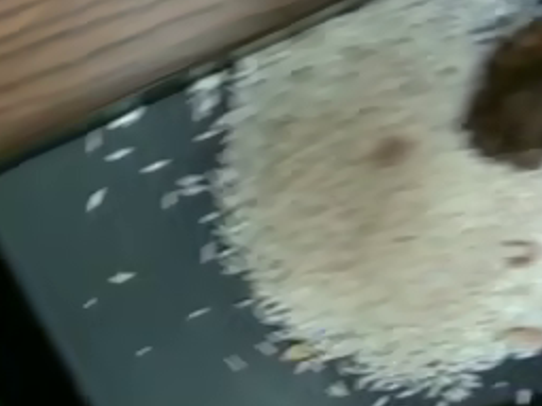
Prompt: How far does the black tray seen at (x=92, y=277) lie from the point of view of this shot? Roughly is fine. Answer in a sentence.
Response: The camera's distance to the black tray seen at (x=92, y=277) comes out to 24cm.

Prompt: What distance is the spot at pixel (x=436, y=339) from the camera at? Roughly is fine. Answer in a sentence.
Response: The camera is separated from the spot at pixel (x=436, y=339) by 25cm.

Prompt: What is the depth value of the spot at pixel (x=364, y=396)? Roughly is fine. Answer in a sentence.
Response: Relative to the camera, the spot at pixel (x=364, y=396) sits at a depth of 26cm.

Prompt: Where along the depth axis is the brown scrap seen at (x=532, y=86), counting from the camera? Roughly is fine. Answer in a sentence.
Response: The depth of the brown scrap seen at (x=532, y=86) is 21cm.

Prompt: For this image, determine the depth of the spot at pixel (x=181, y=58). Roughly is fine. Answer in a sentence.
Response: The z-distance from the camera to the spot at pixel (x=181, y=58) is 22cm.

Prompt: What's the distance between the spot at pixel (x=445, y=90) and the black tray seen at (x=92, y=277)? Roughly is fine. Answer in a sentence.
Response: Measured point to point, the spot at pixel (x=445, y=90) and the black tray seen at (x=92, y=277) are 13cm apart.

